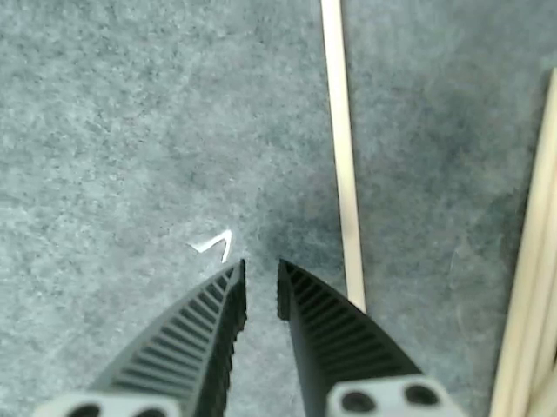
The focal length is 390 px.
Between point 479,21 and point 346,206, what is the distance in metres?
0.07

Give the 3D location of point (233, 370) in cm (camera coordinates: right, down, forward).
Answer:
(-1.6, 6.1, 14.8)

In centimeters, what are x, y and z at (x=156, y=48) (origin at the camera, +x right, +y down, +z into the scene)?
(-3.9, -5.2, 12.8)

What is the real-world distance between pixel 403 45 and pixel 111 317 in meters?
0.14

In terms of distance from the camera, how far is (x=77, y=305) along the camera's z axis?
14.6 cm

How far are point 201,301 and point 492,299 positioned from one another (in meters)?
0.10

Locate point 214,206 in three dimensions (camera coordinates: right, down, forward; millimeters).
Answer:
(-22, -1, 137)

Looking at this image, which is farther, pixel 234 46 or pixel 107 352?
pixel 107 352

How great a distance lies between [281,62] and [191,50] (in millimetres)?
29

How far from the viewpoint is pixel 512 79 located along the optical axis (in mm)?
125

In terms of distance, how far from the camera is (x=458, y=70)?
0.412 ft

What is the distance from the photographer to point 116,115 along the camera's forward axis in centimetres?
13.3

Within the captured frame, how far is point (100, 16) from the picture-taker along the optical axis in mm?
127

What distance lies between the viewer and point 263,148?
0.435 ft

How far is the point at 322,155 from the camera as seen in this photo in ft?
0.43

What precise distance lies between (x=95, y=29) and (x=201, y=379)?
0.11 m

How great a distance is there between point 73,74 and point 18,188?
4.5 cm

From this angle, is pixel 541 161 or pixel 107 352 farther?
pixel 107 352

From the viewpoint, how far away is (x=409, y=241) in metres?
0.14

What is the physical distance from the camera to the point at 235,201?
13.6 centimetres

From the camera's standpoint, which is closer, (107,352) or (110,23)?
(110,23)
